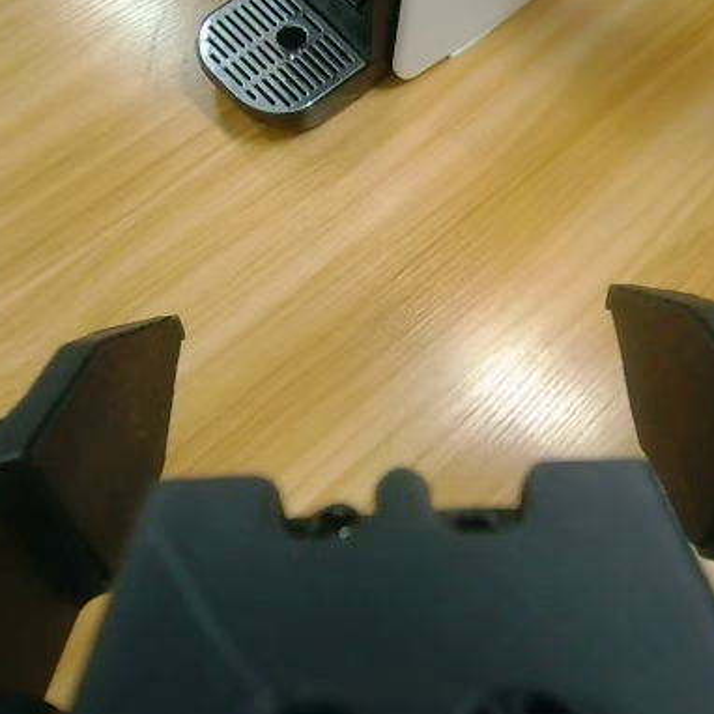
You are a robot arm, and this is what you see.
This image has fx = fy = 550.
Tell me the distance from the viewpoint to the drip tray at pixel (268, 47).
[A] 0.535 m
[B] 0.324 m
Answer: [B] 0.324 m
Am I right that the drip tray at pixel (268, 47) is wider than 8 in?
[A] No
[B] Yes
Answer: [A] No
